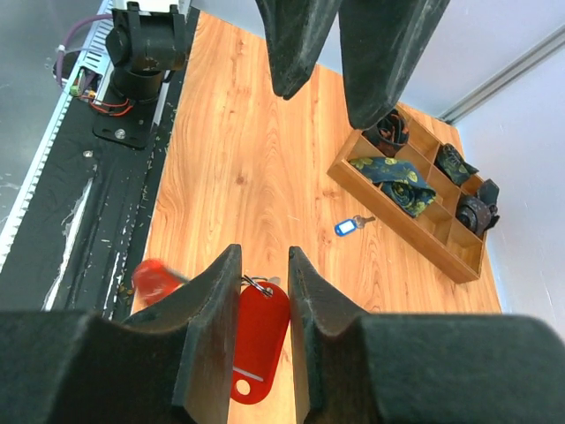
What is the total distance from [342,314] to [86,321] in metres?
0.055

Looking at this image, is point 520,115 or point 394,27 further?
point 520,115

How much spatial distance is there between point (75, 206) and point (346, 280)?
0.402 meters

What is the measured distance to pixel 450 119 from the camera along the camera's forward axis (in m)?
0.946

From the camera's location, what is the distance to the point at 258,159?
0.574m

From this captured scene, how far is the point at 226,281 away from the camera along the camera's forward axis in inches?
4.08

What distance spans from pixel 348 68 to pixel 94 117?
45.8 centimetres

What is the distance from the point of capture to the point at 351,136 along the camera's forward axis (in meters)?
0.664

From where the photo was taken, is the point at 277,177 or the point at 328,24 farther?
the point at 277,177

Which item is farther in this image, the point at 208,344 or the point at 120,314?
the point at 120,314

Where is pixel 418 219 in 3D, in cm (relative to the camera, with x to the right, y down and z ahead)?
(27.5, 1.9, 68.2)

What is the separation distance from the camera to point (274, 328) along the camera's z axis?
13.1 cm

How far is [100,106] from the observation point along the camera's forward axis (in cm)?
47.6

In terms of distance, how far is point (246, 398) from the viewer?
132 mm

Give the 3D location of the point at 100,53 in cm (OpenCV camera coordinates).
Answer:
(-27.2, -23.7, 51.6)

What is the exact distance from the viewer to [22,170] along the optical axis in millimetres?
404

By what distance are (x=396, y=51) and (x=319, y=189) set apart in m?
0.519

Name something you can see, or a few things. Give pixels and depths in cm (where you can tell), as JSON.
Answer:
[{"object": "blue tag", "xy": [346, 227], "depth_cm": 59.8}, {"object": "thin stem", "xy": [152, 278]}, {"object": "small wire ring", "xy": [256, 284]}, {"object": "red plastic key tag", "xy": [260, 344], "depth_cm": 13.1}]
